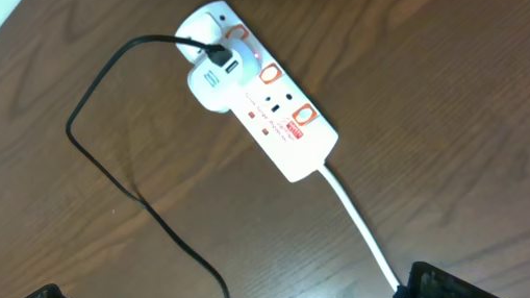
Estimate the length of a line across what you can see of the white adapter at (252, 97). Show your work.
Physical size ≈ 20.4 cm
Edges: (185, 20), (315, 170)
Size in pixels = √((315 − 185)² + (170 − 20)²) = 198 px
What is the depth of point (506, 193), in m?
0.30
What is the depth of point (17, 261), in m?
0.48
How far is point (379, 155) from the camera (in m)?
0.33
